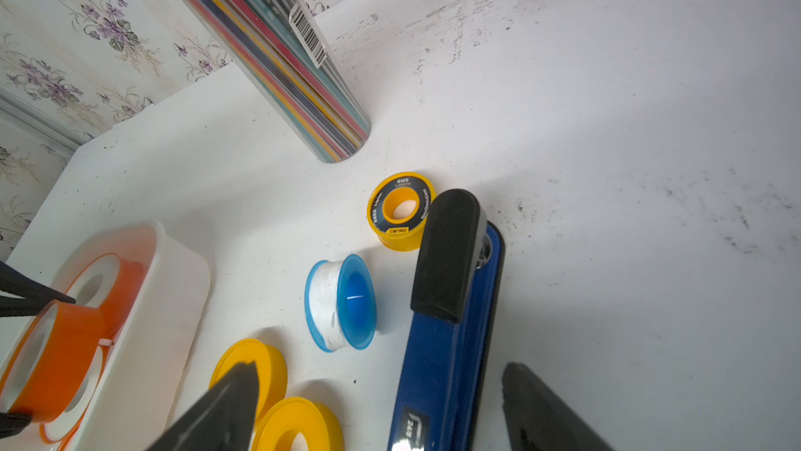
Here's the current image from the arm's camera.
Q: Reading the scene left to right like a line of text, which comes first, the yellow roll seen at (x=398, y=230) or the orange-rimmed tape roll seen at (x=50, y=359)?
A: the orange-rimmed tape roll
Q: If the wrist rolled 180 degrees so the camera is upside down, would the blue-white roll seen at (x=338, y=290) show up to the left or right of the orange-rimmed tape roll seen at (x=50, y=359)?
A: left
